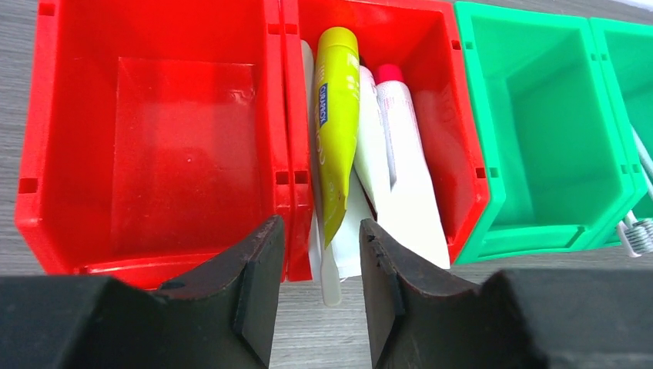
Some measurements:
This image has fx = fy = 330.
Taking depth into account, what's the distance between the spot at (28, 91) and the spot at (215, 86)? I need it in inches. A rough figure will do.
5 inches.

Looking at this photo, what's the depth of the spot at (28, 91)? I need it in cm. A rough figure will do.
22 centimeters.

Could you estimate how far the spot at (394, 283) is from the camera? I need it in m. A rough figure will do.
0.08 meters.

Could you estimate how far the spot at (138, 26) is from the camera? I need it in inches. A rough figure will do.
8 inches.

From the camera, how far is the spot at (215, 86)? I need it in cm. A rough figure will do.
25 centimeters.

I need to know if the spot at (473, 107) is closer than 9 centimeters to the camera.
No.

